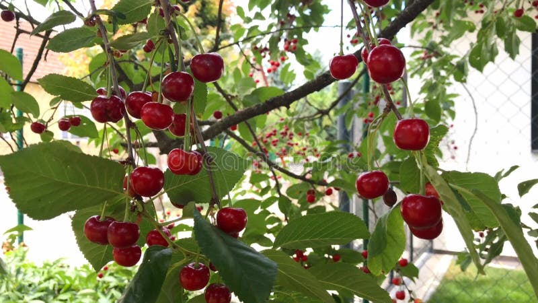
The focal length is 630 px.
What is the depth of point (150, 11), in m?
0.433
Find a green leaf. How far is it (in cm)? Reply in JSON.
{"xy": [454, 212], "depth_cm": 27.9}
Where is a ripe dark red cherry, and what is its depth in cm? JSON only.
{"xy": [421, 211], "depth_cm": 32.3}
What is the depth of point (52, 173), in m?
0.312
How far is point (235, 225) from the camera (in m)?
0.326
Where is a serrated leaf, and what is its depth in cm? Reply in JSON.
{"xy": [321, 230], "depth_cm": 37.5}
